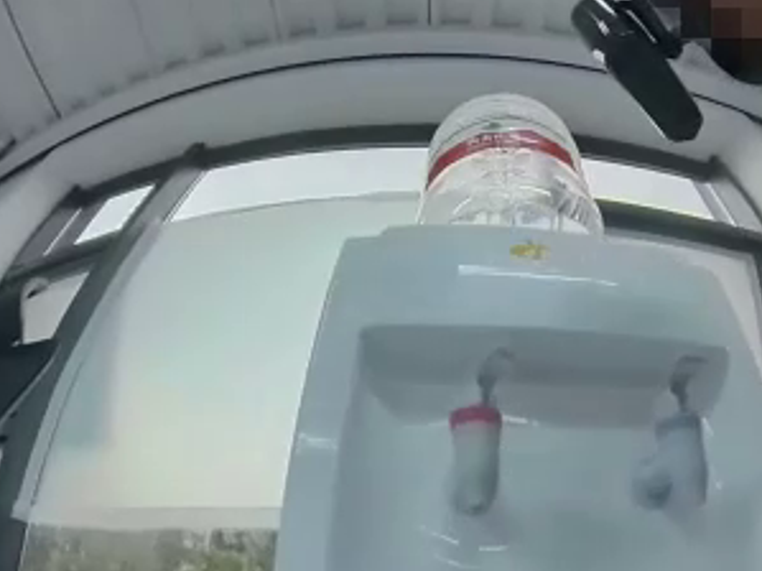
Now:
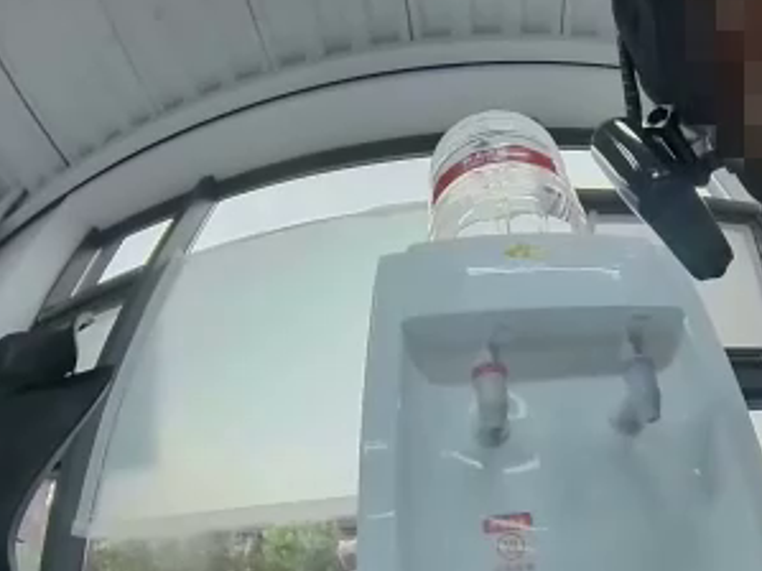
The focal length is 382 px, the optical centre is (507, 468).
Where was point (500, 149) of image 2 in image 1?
[511, 133]
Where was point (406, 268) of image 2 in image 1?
[377, 255]
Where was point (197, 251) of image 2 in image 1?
[176, 220]
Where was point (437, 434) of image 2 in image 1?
[393, 489]
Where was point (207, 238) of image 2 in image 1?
[189, 208]
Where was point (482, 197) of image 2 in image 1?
[485, 185]
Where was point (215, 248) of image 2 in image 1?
[195, 219]
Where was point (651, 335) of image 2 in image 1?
[684, 377]
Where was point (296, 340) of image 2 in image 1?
[268, 326]
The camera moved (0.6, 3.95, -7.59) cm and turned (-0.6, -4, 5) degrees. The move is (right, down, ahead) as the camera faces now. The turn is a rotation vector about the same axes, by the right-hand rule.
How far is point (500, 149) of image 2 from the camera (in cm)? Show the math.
Match in image 1: (511, 133)
Lens distortion: too large to triangulate
Estimated depth ≈ 45.2 cm
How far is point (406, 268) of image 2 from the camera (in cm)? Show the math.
Match in image 1: (377, 255)
Lens distortion: too large to triangulate
Estimated depth ≈ 30.9 cm
